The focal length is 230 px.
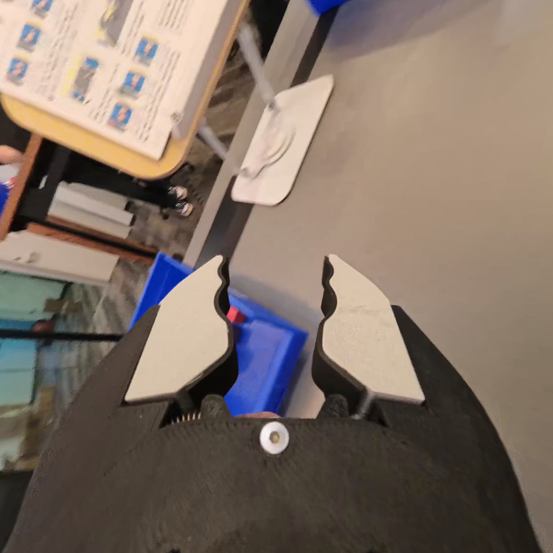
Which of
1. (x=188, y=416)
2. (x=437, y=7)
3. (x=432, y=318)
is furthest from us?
(x=437, y=7)

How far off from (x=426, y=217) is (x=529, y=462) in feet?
0.660

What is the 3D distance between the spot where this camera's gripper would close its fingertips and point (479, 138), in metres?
0.242

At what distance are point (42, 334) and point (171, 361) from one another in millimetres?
1761

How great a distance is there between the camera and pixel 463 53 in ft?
0.821

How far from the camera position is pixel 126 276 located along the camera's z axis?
10.223 feet

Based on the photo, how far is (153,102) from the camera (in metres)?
0.282

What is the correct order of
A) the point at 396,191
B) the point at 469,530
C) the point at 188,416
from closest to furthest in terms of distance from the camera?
1. the point at 469,530
2. the point at 188,416
3. the point at 396,191

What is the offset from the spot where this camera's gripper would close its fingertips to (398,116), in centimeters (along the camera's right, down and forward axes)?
(14.8, -18.5, 14.0)

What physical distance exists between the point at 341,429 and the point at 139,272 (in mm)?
3248

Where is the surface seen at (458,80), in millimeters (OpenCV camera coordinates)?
(193, -208, 247)

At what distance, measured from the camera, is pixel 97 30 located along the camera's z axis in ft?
0.914

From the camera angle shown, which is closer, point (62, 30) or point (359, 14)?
point (62, 30)

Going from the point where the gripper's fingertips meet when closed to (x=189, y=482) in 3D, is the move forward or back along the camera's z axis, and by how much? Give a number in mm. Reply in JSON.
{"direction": "back", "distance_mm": 100}

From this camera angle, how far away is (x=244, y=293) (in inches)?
15.29

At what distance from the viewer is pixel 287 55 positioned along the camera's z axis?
1.583 ft

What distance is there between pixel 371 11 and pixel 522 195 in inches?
15.07

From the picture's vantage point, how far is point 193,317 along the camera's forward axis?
0.275 feet

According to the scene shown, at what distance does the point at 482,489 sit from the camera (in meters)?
0.045

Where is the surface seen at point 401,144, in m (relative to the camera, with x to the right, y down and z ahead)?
(0.146, -0.155, 0.271)

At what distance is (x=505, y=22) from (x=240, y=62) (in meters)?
3.001

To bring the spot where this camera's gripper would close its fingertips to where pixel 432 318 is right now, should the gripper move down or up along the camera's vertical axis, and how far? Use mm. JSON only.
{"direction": "down", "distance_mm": 49}

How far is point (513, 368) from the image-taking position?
0.172 metres

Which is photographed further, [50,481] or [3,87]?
[3,87]

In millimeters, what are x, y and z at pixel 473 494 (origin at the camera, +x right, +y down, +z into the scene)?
(38, 42, 44)

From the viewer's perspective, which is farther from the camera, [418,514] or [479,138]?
[479,138]

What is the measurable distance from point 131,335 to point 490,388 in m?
0.242
